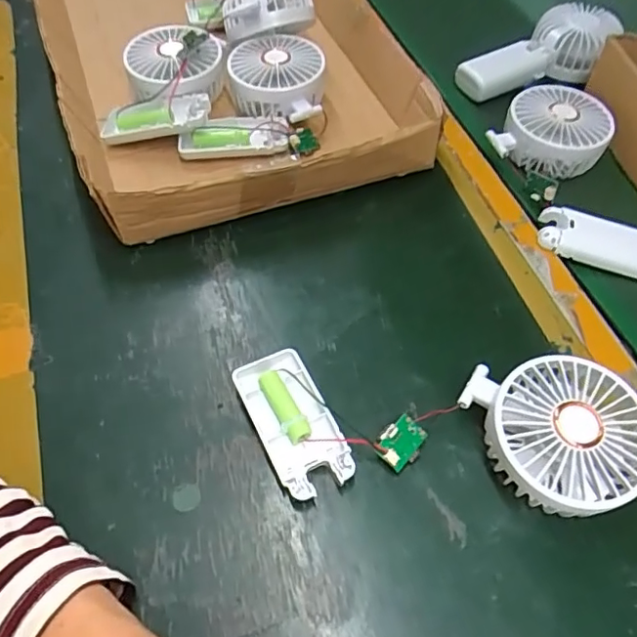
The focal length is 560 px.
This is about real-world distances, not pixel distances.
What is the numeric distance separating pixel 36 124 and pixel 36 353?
9.81 inches

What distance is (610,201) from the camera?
49.4cm

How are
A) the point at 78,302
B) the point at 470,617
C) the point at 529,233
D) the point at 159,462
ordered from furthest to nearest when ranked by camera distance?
the point at 529,233
the point at 78,302
the point at 159,462
the point at 470,617

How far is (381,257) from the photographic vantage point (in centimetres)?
43.2

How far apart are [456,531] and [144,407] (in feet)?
0.670

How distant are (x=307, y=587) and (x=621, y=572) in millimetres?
174

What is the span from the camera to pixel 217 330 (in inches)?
15.35

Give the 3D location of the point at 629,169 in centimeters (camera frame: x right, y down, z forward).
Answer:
(27.8, -13.3, 49.6)

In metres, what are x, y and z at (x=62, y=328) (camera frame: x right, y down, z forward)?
(-0.180, 0.007, 0.390)

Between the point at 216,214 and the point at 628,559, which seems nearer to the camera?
the point at 628,559

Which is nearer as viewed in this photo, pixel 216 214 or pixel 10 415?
pixel 10 415

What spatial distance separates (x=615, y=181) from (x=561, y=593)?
361 mm

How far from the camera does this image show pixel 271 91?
0.483 metres

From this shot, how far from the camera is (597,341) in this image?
38.8 centimetres

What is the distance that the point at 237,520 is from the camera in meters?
0.318

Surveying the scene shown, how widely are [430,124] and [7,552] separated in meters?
0.393

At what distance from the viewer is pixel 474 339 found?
385 millimetres

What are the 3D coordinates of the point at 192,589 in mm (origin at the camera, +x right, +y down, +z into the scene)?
(-67, 145, 298)

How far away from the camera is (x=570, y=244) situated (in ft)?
1.417

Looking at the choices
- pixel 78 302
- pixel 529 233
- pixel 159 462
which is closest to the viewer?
pixel 159 462

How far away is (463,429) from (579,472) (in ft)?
0.236

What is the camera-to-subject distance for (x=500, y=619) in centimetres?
29.3
